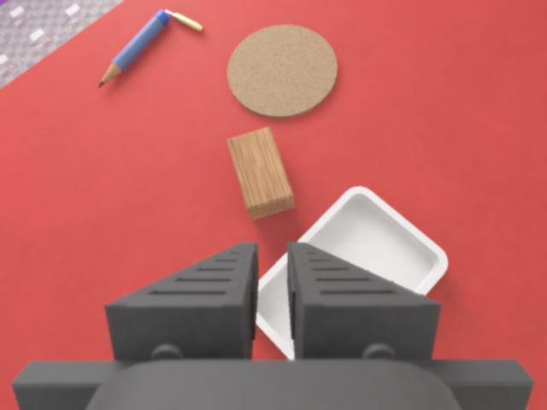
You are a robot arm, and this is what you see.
(1) Estimate depth: the coaster at x=282, y=71. Measure in centimeters.
Solution: 33.1 cm
(2) From this vantage point, how far off is point x=48, y=305 in centimeters?
Solution: 28.5 cm
(3) If I'm looking through this camera, how far away is the plug at x=186, y=21 in centimeters?
Solution: 35.6 cm
(4) Is the separation between the marker at x=136, y=46 and the camera under 20 cm?
Solution: nope
(5) From this vantage point, how far off is the block at x=261, y=173 in centimeters?
Solution: 27.3 cm
(6) 60 cm: is point x=83, y=211 farther than that from the camera?
Solution: nope
